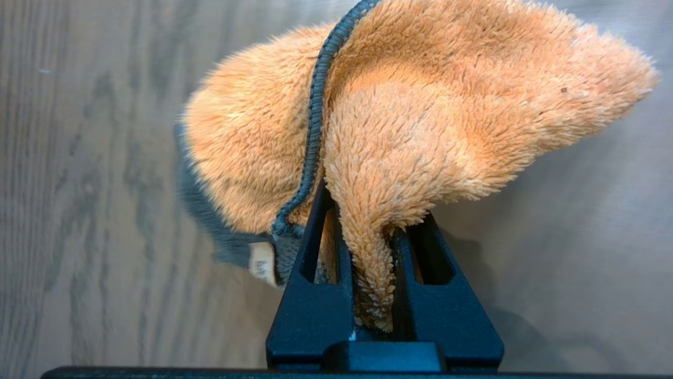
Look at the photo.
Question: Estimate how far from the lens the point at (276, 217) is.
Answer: I'd say 5 in.

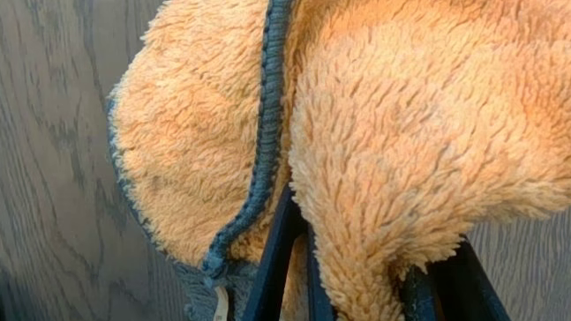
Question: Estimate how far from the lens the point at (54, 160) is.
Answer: I'd say 20 in.

